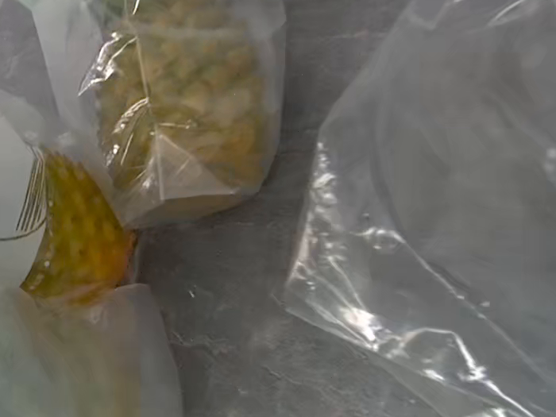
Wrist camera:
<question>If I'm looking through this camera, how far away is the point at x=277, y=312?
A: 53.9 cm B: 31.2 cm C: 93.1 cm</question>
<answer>B</answer>
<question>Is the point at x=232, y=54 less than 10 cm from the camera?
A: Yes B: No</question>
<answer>B</answer>
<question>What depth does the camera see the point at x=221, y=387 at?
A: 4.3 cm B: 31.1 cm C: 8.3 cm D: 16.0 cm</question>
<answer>B</answer>
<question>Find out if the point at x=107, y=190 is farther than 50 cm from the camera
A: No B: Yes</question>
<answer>A</answer>
